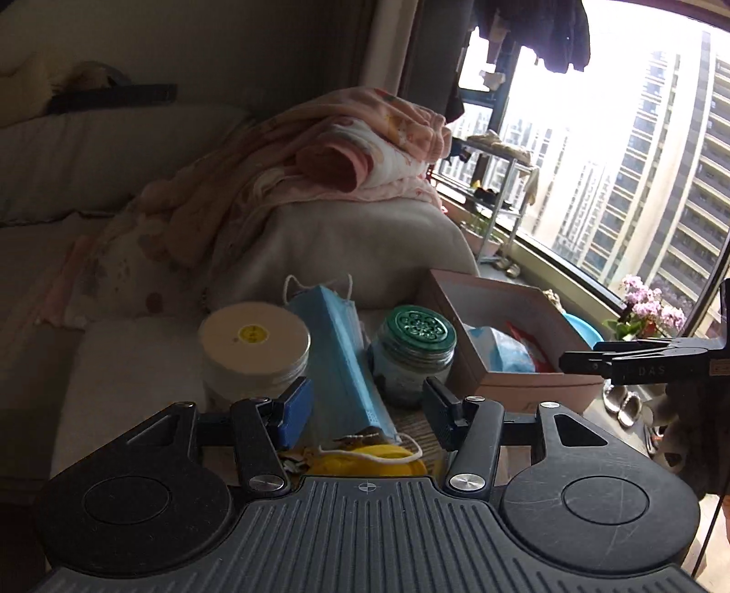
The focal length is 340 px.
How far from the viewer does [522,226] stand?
2201mm

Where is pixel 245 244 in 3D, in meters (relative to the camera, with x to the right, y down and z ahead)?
(-0.127, -0.060, 0.343)

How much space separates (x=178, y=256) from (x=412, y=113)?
1.218 feet

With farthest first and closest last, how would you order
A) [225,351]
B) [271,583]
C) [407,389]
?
1. [407,389]
2. [225,351]
3. [271,583]

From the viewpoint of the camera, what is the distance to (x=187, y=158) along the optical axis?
0.707 meters

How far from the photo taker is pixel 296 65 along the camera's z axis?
895 millimetres

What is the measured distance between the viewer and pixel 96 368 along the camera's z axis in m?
0.244

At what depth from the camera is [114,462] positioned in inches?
2.17

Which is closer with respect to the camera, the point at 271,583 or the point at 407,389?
the point at 271,583

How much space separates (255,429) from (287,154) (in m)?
0.351

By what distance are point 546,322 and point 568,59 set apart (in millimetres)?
1774

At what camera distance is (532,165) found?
1887mm

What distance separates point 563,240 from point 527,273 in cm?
38.1

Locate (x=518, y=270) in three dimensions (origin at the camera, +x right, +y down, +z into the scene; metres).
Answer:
(1.033, -0.207, 2.136)

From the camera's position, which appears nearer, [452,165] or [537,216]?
[537,216]

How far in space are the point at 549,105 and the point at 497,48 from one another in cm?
73.1

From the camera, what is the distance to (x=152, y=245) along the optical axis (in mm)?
407

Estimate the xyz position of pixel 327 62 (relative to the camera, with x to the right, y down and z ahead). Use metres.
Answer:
(-0.095, -0.598, 0.702)

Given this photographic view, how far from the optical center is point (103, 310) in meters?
0.363

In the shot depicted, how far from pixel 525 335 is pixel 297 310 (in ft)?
1.071

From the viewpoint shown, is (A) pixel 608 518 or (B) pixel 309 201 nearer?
(A) pixel 608 518

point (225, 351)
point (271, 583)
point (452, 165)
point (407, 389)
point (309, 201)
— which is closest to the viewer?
point (271, 583)

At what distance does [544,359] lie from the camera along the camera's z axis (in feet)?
1.379
